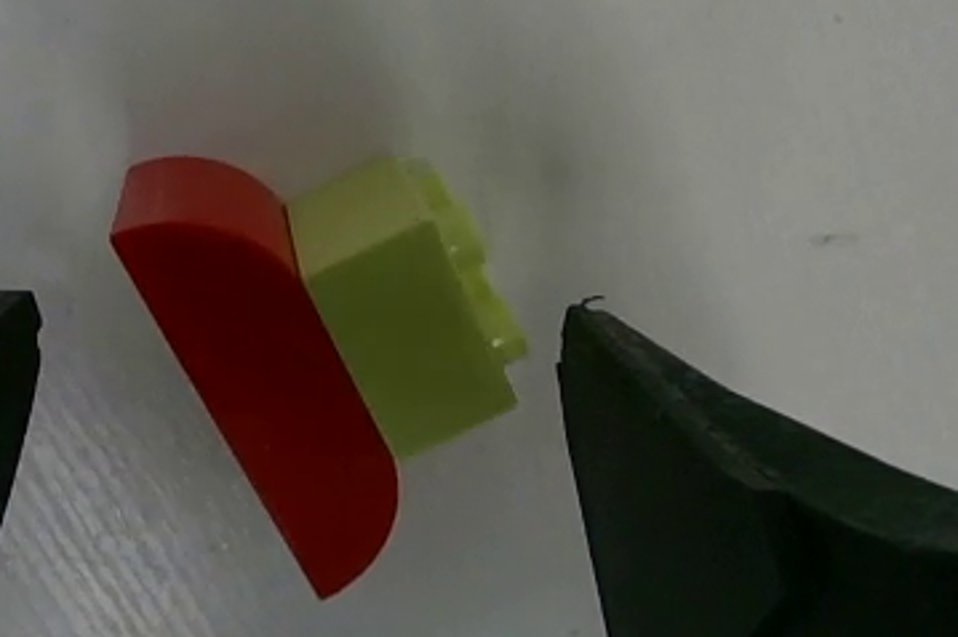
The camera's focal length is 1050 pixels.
end effector tip to the red brick at (260, 363) distance:
1 cm.
the green brick at (406, 305) left or right of hand:
Right.
